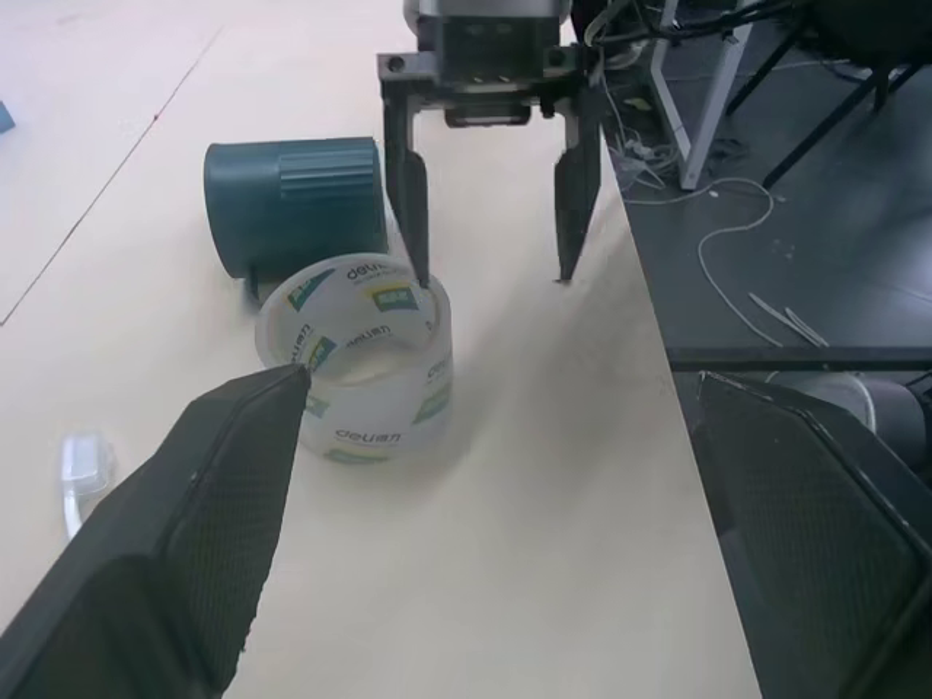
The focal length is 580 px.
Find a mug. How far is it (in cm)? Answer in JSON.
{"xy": [293, 197], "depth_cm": 30.2}
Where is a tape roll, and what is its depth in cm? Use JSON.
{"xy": [361, 358], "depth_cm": 28.8}
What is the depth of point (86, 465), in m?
0.263
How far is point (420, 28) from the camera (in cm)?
21.3
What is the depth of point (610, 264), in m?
0.360
